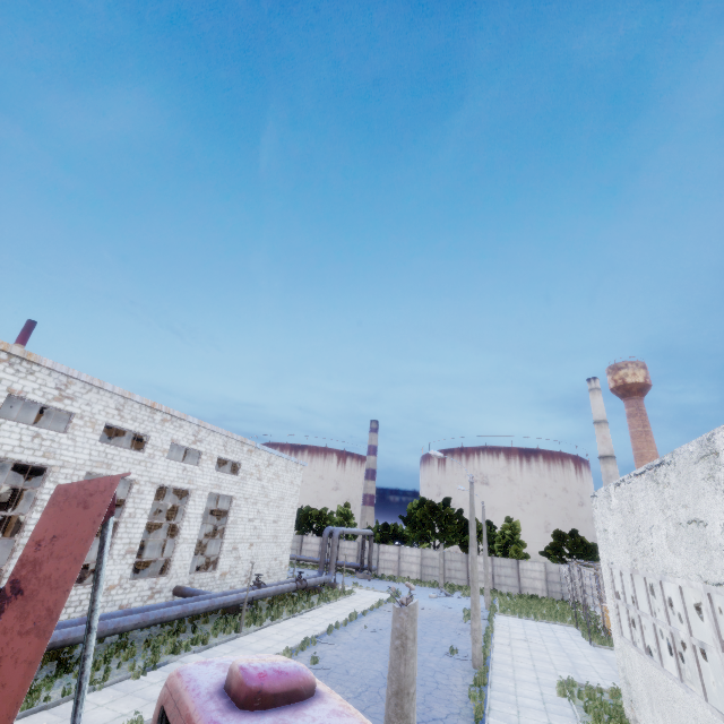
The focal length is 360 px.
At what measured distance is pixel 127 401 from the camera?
67.0 ft

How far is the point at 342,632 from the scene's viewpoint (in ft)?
68.6

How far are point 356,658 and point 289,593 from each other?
14.4 metres

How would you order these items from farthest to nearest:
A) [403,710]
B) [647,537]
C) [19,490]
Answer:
1. [19,490]
2. [647,537]
3. [403,710]

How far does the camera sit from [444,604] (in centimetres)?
3238

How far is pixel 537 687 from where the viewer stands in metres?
15.8

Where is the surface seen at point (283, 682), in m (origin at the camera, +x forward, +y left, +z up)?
(4.12, 0.89, -3.65)

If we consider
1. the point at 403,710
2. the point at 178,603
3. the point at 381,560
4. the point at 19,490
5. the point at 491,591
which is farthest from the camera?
the point at 381,560

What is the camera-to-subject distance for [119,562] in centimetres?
1947

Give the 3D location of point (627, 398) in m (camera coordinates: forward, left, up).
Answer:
(76.19, -55.83, -7.74)

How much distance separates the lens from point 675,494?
8758 mm

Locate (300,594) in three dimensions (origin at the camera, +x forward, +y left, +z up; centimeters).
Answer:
(2914, 496, -1871)

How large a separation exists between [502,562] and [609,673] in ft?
89.1

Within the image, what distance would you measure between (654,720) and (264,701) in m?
14.0

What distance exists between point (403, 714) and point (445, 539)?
1918 inches

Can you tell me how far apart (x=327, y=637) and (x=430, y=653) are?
5.51m

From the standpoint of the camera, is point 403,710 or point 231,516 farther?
point 231,516

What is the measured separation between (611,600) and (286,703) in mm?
16130

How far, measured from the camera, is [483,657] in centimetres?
1861

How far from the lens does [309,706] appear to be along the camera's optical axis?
13.3 ft

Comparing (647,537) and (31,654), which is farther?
(647,537)

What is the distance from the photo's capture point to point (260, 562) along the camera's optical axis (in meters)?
30.9

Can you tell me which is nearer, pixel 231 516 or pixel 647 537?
pixel 647 537
